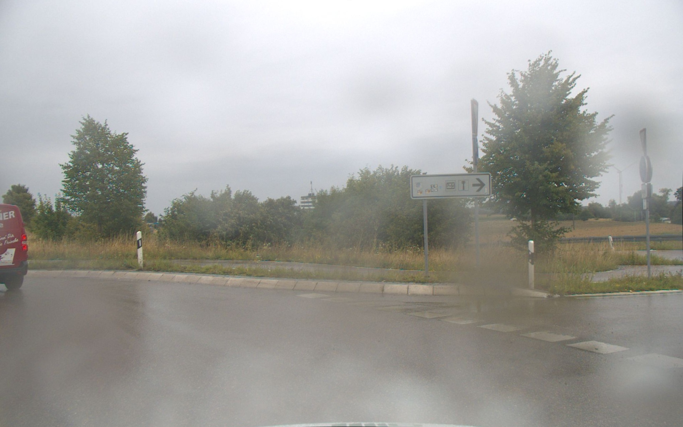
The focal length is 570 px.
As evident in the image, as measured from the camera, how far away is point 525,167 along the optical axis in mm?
18862

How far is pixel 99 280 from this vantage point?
53.5 feet

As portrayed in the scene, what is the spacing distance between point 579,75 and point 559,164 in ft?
10.3

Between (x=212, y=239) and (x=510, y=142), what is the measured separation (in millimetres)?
12792

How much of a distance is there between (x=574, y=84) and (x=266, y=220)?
535 inches

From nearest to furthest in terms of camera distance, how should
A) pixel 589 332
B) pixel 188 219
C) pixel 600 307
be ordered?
pixel 589 332
pixel 600 307
pixel 188 219

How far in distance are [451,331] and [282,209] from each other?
19511mm

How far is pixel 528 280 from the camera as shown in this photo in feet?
43.0

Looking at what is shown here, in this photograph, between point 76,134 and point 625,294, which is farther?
point 76,134

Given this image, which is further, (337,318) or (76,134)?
(76,134)

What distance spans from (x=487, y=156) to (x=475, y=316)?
12.7 m

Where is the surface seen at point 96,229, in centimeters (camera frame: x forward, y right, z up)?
(3265, -1423, -104)

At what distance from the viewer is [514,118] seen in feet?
61.1

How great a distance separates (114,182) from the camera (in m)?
27.1

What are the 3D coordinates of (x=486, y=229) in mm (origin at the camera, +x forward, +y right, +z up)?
(25450, 6191, -821)

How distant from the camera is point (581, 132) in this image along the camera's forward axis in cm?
1735

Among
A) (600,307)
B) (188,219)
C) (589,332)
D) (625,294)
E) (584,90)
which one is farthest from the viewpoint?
(188,219)

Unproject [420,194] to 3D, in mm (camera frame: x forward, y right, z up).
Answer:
(12720, 1618, 337)

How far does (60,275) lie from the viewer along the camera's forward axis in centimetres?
1705

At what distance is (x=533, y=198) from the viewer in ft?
62.1

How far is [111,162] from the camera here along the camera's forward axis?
2839 centimetres

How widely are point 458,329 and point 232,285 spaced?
23.6 ft

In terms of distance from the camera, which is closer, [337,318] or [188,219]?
[337,318]
